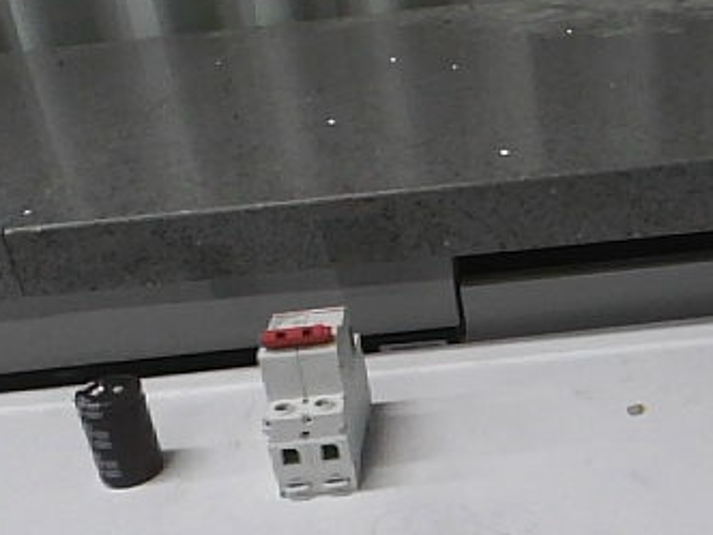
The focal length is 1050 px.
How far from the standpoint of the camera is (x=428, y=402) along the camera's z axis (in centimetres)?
53.3

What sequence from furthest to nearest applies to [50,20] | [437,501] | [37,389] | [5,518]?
1. [50,20]
2. [37,389]
3. [5,518]
4. [437,501]

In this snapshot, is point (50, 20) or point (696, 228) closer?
point (696, 228)

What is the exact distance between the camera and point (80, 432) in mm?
568

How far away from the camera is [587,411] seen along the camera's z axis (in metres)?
0.497

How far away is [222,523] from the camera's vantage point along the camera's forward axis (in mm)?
467

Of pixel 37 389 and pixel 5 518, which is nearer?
pixel 5 518

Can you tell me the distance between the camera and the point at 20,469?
0.543 metres

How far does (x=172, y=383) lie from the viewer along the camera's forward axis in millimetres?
602

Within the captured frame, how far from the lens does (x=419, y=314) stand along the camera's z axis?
58.5 centimetres

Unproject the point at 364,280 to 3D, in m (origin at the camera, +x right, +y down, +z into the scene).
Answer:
(0.004, 0.007, 0.574)

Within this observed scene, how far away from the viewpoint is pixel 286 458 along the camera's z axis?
1.526ft

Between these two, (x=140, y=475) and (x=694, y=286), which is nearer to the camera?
(x=140, y=475)

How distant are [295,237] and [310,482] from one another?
14.0cm

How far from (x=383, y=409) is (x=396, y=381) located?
0.030 m

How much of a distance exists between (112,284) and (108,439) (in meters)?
0.105

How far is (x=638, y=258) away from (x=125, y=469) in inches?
11.29

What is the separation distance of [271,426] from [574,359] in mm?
177

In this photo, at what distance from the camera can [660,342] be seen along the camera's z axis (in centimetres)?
55.0

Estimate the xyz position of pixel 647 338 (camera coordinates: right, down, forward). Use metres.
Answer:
(0.156, 0.038, 0.555)

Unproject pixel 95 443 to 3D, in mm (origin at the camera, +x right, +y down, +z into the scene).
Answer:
(-118, 81, 500)

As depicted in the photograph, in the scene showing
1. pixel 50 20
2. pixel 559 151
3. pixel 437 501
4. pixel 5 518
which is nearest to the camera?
pixel 437 501

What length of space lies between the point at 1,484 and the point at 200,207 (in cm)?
16.7
